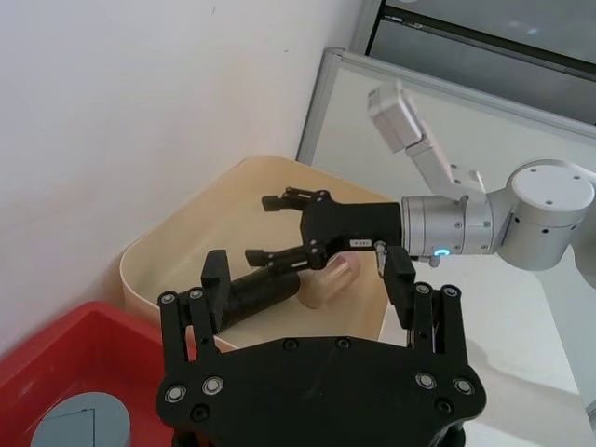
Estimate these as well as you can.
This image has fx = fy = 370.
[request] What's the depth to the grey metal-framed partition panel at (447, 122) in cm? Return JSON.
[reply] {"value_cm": 73.7}
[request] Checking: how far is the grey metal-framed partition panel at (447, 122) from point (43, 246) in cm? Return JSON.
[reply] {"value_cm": 71.9}
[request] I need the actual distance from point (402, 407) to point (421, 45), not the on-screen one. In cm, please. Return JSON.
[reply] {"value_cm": 101.2}
